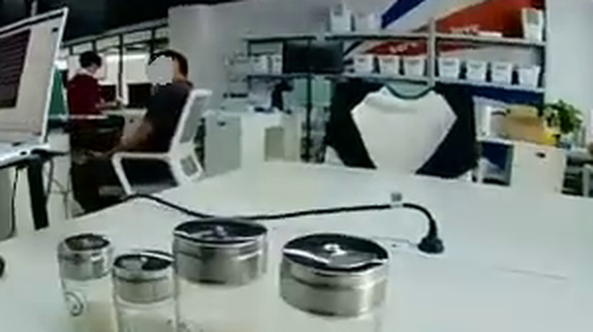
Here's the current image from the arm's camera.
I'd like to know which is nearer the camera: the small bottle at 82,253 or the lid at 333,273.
The lid.
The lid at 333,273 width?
Approximately 2.0 inches.
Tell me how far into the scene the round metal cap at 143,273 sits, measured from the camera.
Approximately 10.3 inches.
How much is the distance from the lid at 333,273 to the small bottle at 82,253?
Approximately 7.6 inches.
